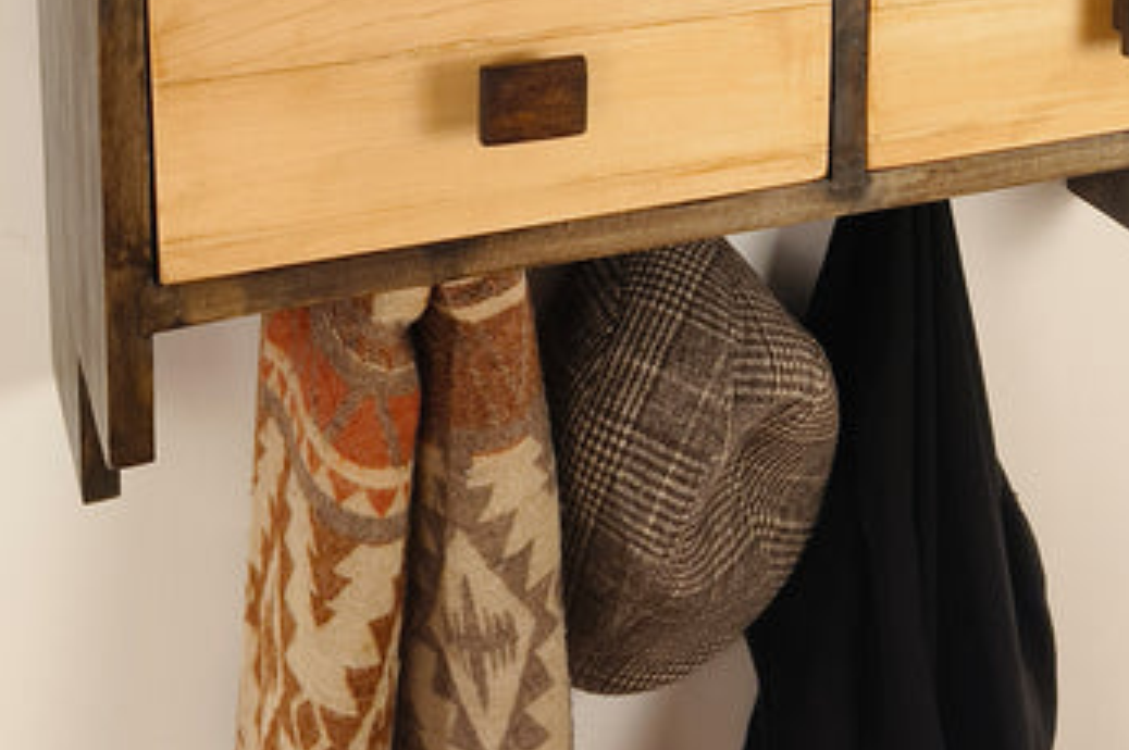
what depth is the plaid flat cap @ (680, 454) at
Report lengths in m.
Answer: 1.75 metres.
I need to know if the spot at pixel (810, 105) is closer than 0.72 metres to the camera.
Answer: No.
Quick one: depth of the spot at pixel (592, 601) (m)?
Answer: 1.77 metres.
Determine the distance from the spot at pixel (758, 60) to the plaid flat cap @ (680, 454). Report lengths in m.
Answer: 0.29 metres.
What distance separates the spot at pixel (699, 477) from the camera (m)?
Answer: 1.75 metres.
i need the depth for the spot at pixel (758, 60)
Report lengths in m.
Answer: 1.57 metres.
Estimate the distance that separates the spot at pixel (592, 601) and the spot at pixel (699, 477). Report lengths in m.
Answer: 0.09 metres.
